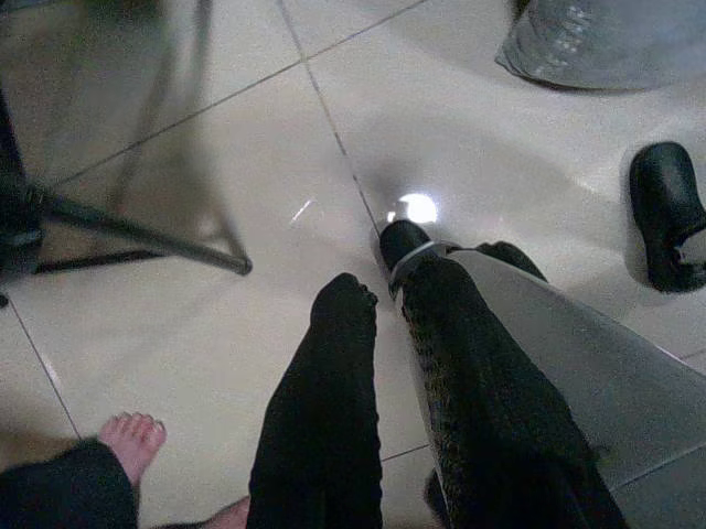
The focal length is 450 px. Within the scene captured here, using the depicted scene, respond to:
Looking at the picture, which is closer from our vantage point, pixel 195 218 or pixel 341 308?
pixel 341 308

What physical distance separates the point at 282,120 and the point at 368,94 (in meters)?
0.126

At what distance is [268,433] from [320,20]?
63.2 cm

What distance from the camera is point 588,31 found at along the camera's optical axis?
17.38 inches

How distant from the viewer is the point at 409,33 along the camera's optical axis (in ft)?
1.913

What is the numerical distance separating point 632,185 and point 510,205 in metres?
0.165

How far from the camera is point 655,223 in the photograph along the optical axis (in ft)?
1.928

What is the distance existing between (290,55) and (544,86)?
1.128 feet

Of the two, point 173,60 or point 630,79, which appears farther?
point 173,60

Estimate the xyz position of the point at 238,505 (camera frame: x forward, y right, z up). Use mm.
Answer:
(739, -193, -405)

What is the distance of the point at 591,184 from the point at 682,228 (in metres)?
0.122

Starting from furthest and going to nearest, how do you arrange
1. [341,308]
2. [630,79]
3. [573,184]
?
[573,184] > [630,79] > [341,308]

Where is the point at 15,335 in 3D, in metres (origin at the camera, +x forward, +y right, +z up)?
(0.759, -0.580, -0.124)

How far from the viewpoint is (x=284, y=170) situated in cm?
64.3

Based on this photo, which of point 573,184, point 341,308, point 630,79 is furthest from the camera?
point 573,184

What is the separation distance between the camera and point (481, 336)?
7.0 cm

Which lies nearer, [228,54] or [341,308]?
[341,308]

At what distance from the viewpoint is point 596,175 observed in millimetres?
601

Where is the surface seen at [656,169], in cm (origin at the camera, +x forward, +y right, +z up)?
(57.6, 39.5, 12.3)

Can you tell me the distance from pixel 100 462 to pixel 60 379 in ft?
0.549

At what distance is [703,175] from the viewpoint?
0.590 metres

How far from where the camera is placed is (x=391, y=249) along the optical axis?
0.581 metres

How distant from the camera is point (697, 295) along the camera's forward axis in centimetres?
62.2
